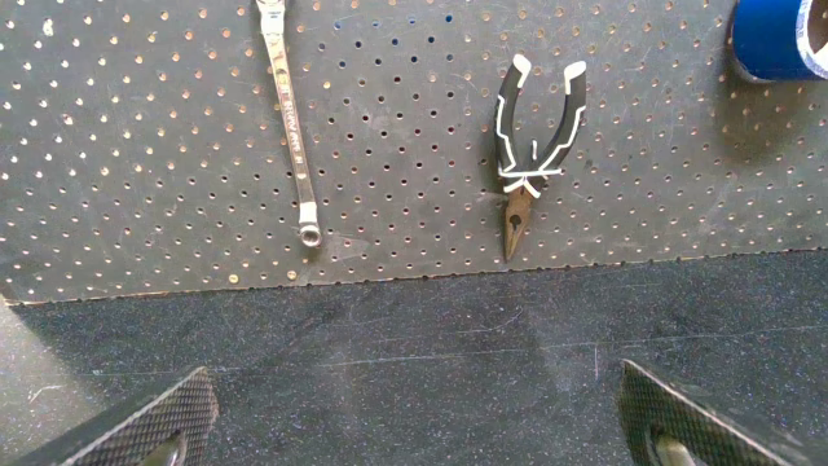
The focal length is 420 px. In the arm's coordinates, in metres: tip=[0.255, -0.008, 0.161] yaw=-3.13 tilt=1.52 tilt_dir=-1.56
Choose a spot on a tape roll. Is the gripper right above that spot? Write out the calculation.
Tape roll: pixel (783, 36)
Where the gripper would land: below the image
Gap right in the image ≈ 0.233 m
Gap up in the image ≈ 0.247 m
Image right, in the arm's axes = (cos(yaw), sin(yaw)) = (cos(-3.13), sin(-3.13)) = (-1.000, -0.012)
Image up, in the arm's axes = (-sin(yaw), cos(yaw)) = (0.012, -1.000)
Move = gap right × image right + gap up × image up = 0.233 × (-1.000, -0.012) + 0.247 × (0.012, -1.000) = (-0.230, -0.250) m
Goal = tip + move = (0.255, -0.008) + (-0.230, -0.250) = (0.025, -0.258) m
Length of the move = √((-0.230)² + (-0.250)²) = 0.340 m
Lined up (within 0.02 m)? 0.340 ≥ 0.02, so no
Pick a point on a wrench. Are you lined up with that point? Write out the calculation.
Wrench: pixel (291, 123)
Where the gripper would land: below the image
Gap right in the image ≈ -0.098 m
Gap up in the image ≈ 0.236 m
Image right, in the arm's axes = (cos(yaw), sin(yaw)) = (cos(-3.13), sin(-3.13)) = (-1.000, -0.012)
Image up, in the arm's axes = (-sin(yaw), cos(yaw)) = (0.012, -1.000)
Move = gap right × image right + gap up × image up = -0.098 × (-1.000, -0.012) + 0.236 × (0.012, -1.000) = (0.101, -0.235) m
Goal = tip + move = (0.255, -0.008) + (0.101, -0.235) = (0.356, -0.243) m
Length of the move = √(0.101² + (-0.235)²) = 0.256 m
Lined up (within 0.02 m)? 0.256 ≥ 0.02, so no
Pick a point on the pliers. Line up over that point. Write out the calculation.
Pliers: pixel (516, 220)
Where the gripper would land: below the image
Gap right in the image ≈ 0.075 m
Gap up in the image ≈ 0.248 m
Image right, in the arm's axes = (cos(yaw), sin(yaw)) = (cos(-3.13), sin(-3.13)) = (-1.000, -0.012)
Image up, in the arm's axes = (-sin(yaw), cos(yaw)) = (0.012, -1.000)
Move = gap right × image right + gap up × image up = 0.075 × (-1.000, -0.012) + 0.248 × (0.012, -1.000) = (-0.072, -0.249) m
Goal = tip + move = (0.255, -0.008) + (-0.072, -0.249) = (0.183, -0.257) m
Length of the move = √((-0.072)² + (-0.249)²) = 0.259 m
Lined up before moving (within 0.02 m)? 0.259 ≥ 0.02, so no
